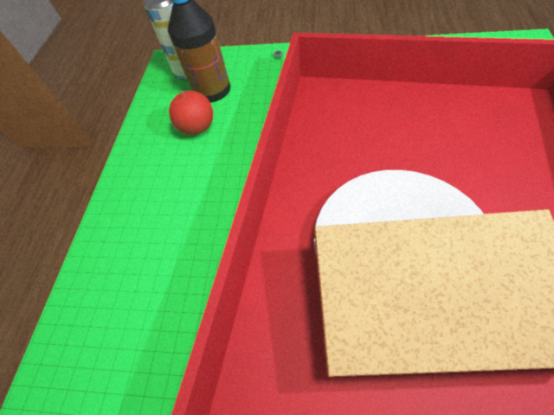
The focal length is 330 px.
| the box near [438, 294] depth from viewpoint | 11.8 inches |
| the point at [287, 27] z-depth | 82.7 inches |
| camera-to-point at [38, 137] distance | 66.6 inches |
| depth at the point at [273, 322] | 14.3 inches |
